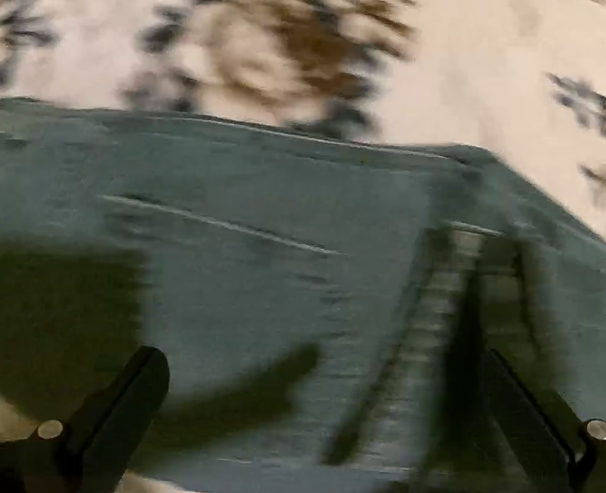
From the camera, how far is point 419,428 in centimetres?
19.1

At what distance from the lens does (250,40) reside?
20.4 centimetres

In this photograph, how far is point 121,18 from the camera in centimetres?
19.2

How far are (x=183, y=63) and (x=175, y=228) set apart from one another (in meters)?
0.100

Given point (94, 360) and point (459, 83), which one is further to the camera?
point (459, 83)

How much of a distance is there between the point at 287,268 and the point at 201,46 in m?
0.142

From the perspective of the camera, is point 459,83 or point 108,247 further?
point 459,83

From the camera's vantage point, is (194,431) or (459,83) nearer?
(194,431)

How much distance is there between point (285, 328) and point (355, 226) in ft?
0.207

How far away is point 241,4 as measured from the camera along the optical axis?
0.206 metres

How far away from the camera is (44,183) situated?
17.4cm

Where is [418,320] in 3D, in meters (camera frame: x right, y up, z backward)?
(0.062, -0.041, -0.195)

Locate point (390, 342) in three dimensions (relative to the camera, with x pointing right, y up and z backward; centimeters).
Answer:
(4.6, -5.2, -19.3)

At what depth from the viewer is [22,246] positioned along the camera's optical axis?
17.0cm

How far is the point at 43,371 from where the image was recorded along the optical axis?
0.165 m

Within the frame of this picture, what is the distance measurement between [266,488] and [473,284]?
166 millimetres

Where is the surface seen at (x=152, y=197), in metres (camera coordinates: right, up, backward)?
(-0.077, 0.025, -0.181)

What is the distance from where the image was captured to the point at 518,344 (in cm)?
19.6

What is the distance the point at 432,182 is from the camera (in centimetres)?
20.0

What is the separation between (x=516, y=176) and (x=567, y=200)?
58 millimetres

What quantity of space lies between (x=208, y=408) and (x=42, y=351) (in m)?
0.099
